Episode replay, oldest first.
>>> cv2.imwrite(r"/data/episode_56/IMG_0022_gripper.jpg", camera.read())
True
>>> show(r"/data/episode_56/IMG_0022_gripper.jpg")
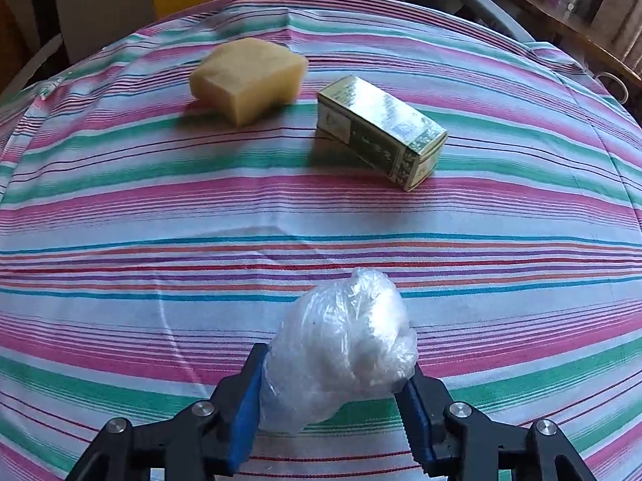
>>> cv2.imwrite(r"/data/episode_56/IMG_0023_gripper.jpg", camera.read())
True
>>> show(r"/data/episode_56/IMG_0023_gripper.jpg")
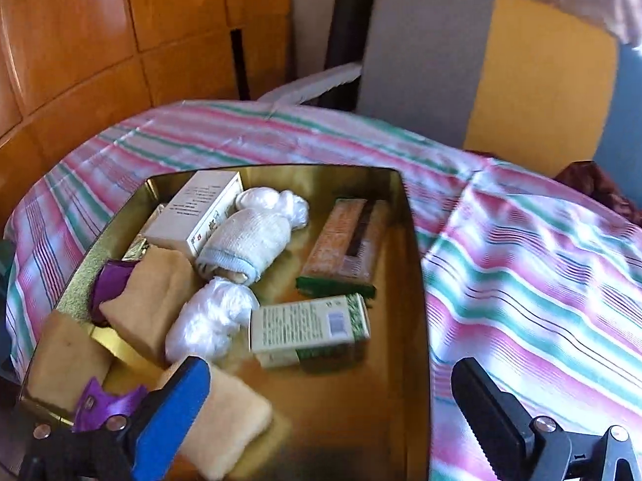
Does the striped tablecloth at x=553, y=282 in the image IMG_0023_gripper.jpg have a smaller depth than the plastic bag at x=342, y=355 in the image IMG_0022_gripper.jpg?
No
